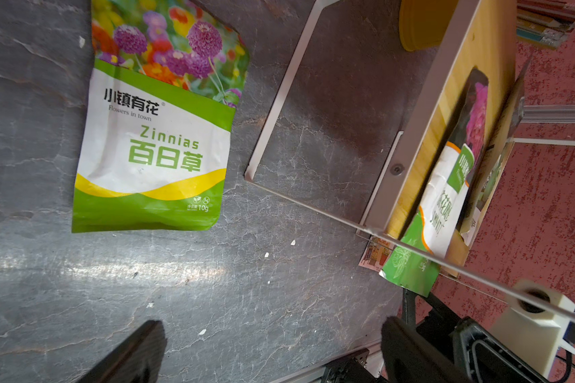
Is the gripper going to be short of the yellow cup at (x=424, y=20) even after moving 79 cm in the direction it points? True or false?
false
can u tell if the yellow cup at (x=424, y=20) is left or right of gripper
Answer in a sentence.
Relative to the gripper, the yellow cup at (x=424, y=20) is on the right.
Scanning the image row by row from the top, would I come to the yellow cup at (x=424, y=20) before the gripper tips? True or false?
True.
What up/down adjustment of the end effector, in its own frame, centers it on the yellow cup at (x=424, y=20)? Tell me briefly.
It's 15.8 cm up.
